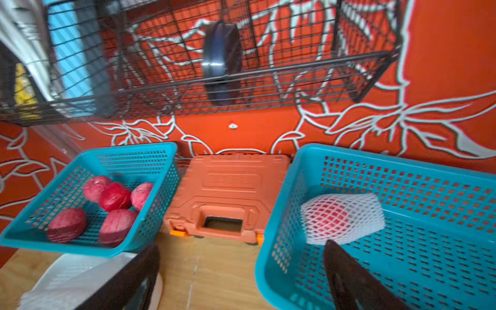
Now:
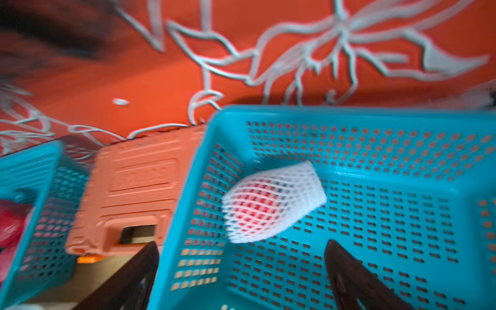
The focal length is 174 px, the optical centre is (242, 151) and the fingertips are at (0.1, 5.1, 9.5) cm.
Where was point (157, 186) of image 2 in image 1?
[244, 189]
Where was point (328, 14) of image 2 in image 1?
[394, 104]
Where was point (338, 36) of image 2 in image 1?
[397, 116]
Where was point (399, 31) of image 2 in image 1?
[439, 121]
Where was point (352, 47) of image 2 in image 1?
[406, 124]
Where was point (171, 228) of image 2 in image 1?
[271, 216]
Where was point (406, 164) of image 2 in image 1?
[451, 211]
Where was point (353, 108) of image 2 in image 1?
[410, 159]
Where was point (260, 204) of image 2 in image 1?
[332, 216]
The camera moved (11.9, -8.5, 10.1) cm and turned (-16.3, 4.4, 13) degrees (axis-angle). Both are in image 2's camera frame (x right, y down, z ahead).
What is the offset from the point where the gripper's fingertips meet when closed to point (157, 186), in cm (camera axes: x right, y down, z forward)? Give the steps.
Same point in image 1: (244, 189)
Lens distortion: small
Without the rotation = (244, 189) rotated by (16.3, -4.4, -13) degrees = (234, 139)
Parallax in x = 234 − 157 = 77 px
Pixels from centre = 234 − 242 = -8 px
Depth = (focal length × move right − pixels from centre × move ahead) ÷ parallax = (174 × 11.9 − (-8) × 10.1) ÷ 77 = (2070.6 − (-80.8)) ÷ 77 = 2151.4 ÷ 77 = 27.9 cm
Right of the camera ≈ -13.7 cm
Down from the camera ≈ 5.3 cm
Offset = (right, down, depth) − fingertips = (-13.7, 5.3, 27.9) − (0.1, 5.1, 9.5) = (-13.8, 0.2, 18.4) cm
Between the fingers? no
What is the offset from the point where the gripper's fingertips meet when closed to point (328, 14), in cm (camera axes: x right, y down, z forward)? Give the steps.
Same point in image 1: (394, 104)
Lens distortion: small
Without the rotation = (394, 104) rotated by (16.3, -4.4, -13) degrees = (372, 14)
Parallax in x = 372 − 328 = 44 px
Pixels from centre = 372 − 242 = 130 px
Depth = (focal length × move right − pixels from centre × move ahead) ÷ parallax = (174 × 11.9 − 130 × 10.1) ÷ 44 = (2070.6 − 1313) ÷ 44 = 757.6 ÷ 44 = 17.2 cm
Right of the camera ≈ 8.6 cm
Down from the camera ≈ -12.6 cm
Offset = (right, down, depth) − fingertips = (8.6, -12.6, 17.2) − (0.1, 5.1, 9.5) = (8.5, -17.7, 7.7) cm
Between the fingers? no
